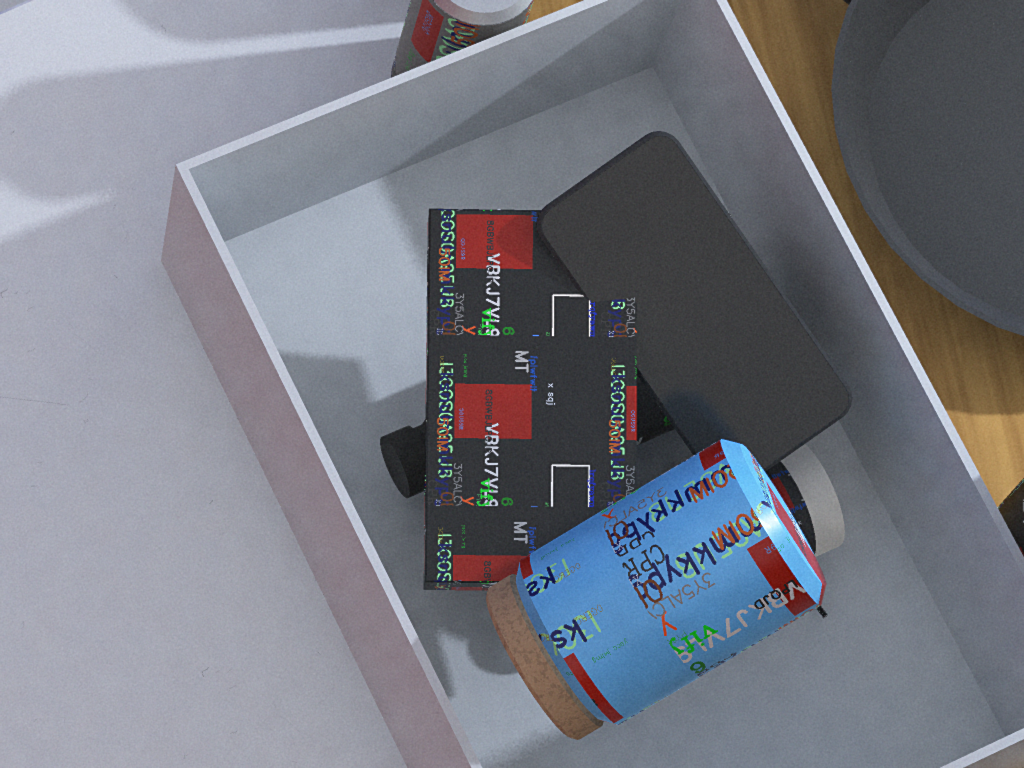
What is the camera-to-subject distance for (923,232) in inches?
72.70

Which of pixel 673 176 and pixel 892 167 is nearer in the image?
pixel 673 176

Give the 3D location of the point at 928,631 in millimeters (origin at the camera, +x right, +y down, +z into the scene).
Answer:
(191, 114, 1784)

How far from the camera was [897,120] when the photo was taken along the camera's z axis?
1863mm

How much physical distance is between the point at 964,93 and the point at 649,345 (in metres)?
0.272

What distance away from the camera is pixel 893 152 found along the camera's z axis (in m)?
1.858

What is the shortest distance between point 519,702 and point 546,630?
15.7 cm

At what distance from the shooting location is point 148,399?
69.74 inches

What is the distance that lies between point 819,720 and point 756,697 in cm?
3.1

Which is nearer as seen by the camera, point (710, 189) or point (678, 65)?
point (710, 189)

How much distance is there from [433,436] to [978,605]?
0.861ft

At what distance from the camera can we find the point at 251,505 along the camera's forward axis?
176.2 centimetres

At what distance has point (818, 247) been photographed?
1.746 metres

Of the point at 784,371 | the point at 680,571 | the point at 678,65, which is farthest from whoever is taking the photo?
the point at 678,65

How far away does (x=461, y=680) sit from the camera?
1.746m

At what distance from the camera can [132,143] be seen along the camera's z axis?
1.810 metres

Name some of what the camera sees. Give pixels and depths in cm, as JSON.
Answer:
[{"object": "phone", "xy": [695, 303], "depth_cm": 168.8}, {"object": "box", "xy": [517, 398], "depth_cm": 167.8}]

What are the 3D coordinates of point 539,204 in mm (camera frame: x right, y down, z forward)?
(13, -84, 1825)
